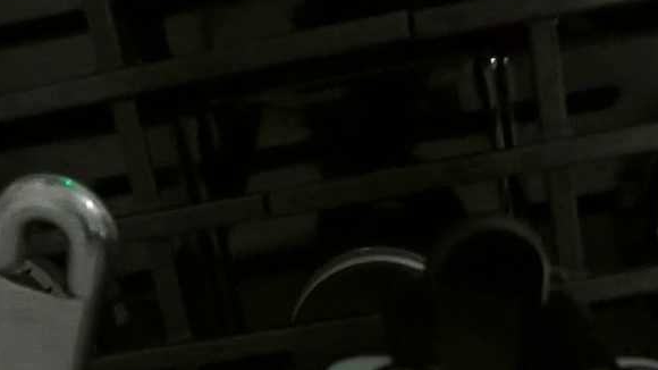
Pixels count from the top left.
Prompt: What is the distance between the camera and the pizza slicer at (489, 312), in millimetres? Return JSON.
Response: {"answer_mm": 163}

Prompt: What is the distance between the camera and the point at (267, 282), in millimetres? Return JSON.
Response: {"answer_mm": 343}

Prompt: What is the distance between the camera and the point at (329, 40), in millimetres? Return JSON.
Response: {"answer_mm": 287}

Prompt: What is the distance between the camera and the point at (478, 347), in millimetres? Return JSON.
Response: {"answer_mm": 163}

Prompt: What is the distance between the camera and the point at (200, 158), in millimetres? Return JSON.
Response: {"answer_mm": 325}

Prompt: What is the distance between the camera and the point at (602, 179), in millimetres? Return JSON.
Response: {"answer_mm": 331}

